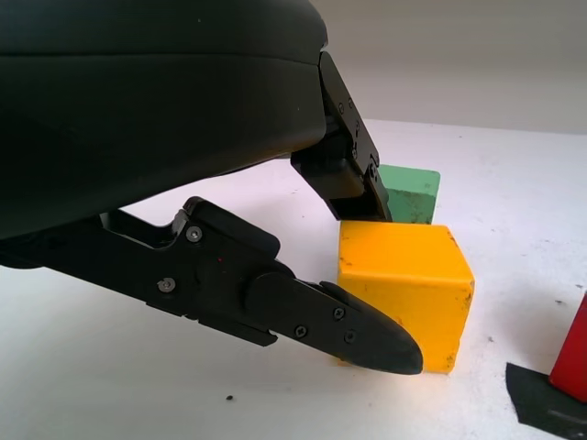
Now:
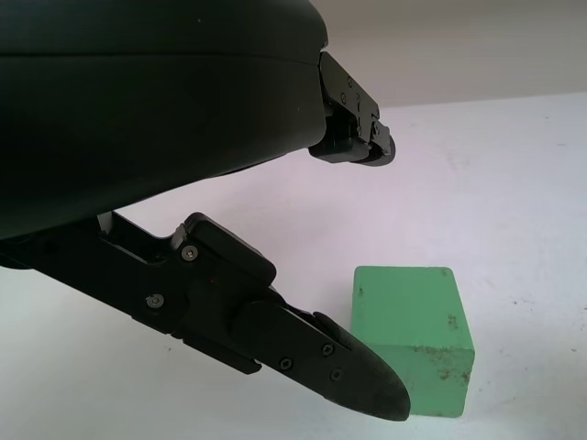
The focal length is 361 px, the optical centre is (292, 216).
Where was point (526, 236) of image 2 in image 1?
[520, 210]
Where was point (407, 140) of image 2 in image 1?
[451, 149]
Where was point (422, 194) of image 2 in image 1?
[448, 177]
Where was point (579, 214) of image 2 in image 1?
[571, 208]
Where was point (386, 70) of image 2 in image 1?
[451, 101]
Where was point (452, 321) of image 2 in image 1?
[428, 187]
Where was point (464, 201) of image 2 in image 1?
[480, 186]
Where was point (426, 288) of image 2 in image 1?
[419, 176]
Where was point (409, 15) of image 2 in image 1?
[481, 59]
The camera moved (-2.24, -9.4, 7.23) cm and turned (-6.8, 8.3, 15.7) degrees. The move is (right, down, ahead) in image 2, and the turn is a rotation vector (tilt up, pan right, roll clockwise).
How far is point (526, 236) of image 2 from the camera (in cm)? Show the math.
Match in image 1: (520, 210)
Lens distortion: small
Without the rotation = (520, 210) rotated by (6.8, -8.3, -15.7) degrees = (441, 118)
Disparity in y = 118 - 236 = -118 px
Pixels from centre = 118 - 216 = -98 px
Depth = (focal length · move down - pixels from centre · move ahead) / disparity = (361 · (-9.4) - (-98) · 7.23) / (-118) = (-3393.4 - (-708.54)) / (-118) = -2684.86 / (-118) = 22.8 cm
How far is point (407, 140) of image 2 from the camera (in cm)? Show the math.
Match in image 1: (451, 149)
Lens distortion: small
Without the rotation = (451, 149) rotated by (6.8, -8.3, -15.7) degrees = (368, 75)
Disparity in y = 75 - 140 = -65 px
Pixels from centre = 75 - 216 = -141 px
Depth = (focal length · move down - pixels from centre · move ahead) / disparity = (361 · (-9.4) - (-141) · 7.23) / (-65) = (-3393.4 - (-1019.43)) / (-65) = -2373.97 / (-65) = 36.5 cm
